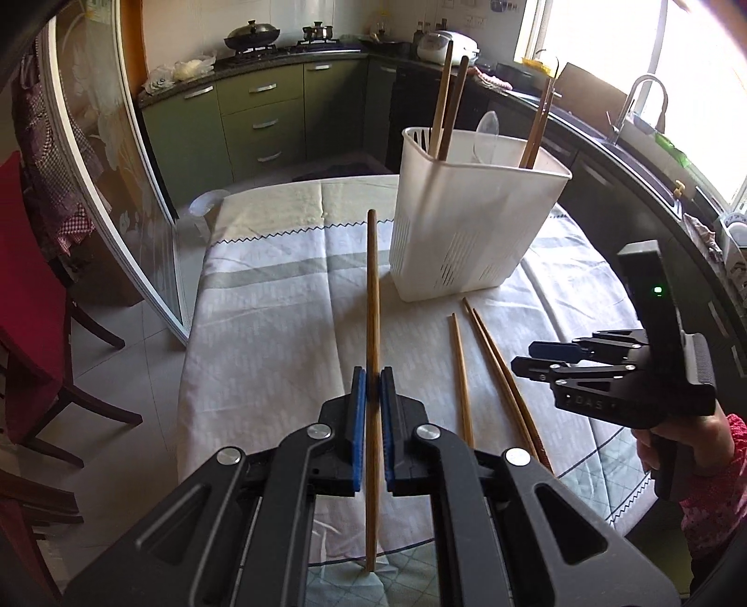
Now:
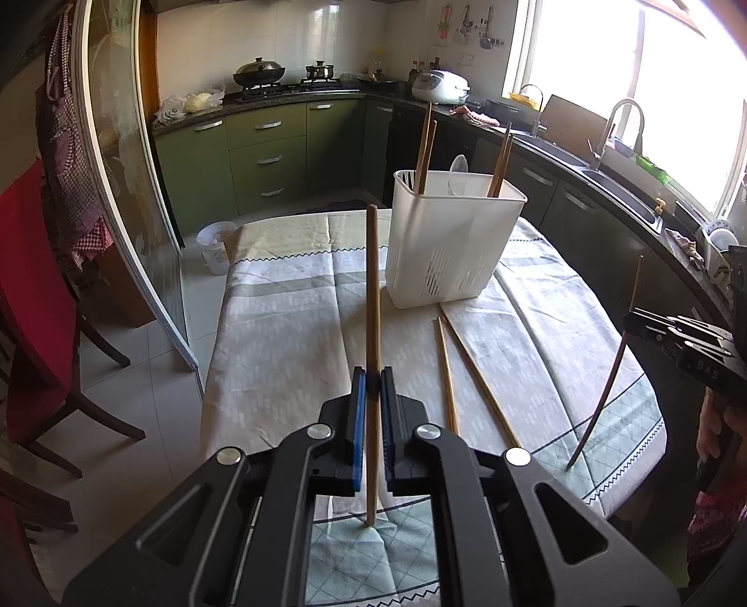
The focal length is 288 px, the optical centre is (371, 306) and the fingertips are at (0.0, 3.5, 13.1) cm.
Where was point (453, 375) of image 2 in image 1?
[471, 388]
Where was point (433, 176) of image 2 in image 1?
[457, 137]
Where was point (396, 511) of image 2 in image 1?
[398, 554]
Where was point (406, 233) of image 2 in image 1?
[420, 209]
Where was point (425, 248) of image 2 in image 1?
[443, 228]
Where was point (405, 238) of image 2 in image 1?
[418, 214]
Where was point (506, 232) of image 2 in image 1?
[543, 213]
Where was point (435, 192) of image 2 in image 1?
[459, 158]
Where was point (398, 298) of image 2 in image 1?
[404, 288]
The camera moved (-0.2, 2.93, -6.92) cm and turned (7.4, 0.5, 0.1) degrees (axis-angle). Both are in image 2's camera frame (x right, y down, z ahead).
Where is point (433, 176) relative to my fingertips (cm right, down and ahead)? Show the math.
In image 1: (457, 137)
Lens distortion: too large to triangulate
Estimated depth ~ 28.2 cm
Right of the camera ~ 6.7 cm
Down from the camera ~ -13.9 cm
From the fingertips = (right, down, depth) - fingertips = (6.7, -13.9, 28.2) - (0.0, 3.5, 13.1) = (6.7, -17.4, 15.1) cm
Between the fingers? no
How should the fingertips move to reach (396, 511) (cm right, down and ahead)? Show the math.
In image 1: (398, 554)
Lens distortion: too large to triangulate
Estimated depth ~ 19.9 cm
Right of the camera ~ 2.1 cm
Down from the camera ~ 17.5 cm
From the fingertips = (right, down, depth) - fingertips = (2.1, 17.5, 19.9) - (0.0, 3.5, 13.1) = (2.1, 14.0, 6.8) cm
Between the fingers? no
